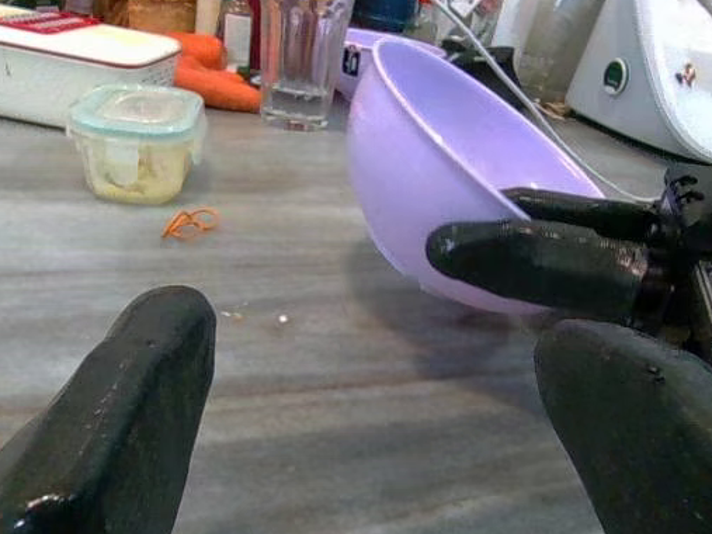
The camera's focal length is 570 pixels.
Query: closer to camera: pixel (657,218) or pixel (163,278)?
Result: Pixel (657,218).
Query: closer to camera: pixel (177,295) or the bowl @ (452,167)?
Result: Pixel (177,295).
Query: closer to camera: pixel (292,208) or pixel (407,33)?
Result: Pixel (292,208).
Query: closer to camera: pixel (242,118) or pixel (642,152)?
Result: Pixel (242,118).
